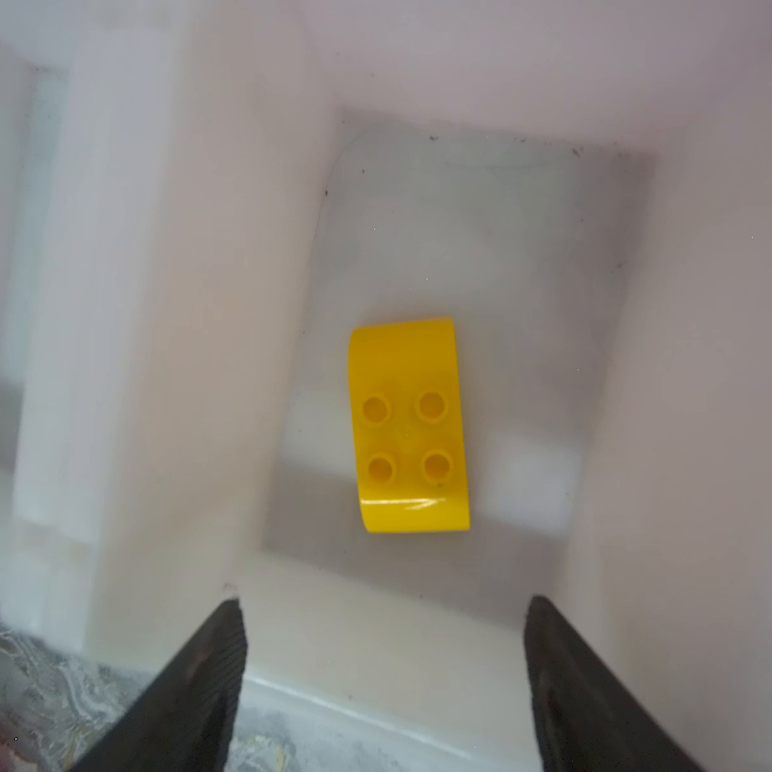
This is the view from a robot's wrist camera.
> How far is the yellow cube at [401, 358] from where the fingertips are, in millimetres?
64 millimetres, roughly.
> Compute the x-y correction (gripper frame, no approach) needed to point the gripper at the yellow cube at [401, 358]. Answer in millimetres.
The gripper should go 7 millimetres to the right and 35 millimetres up.
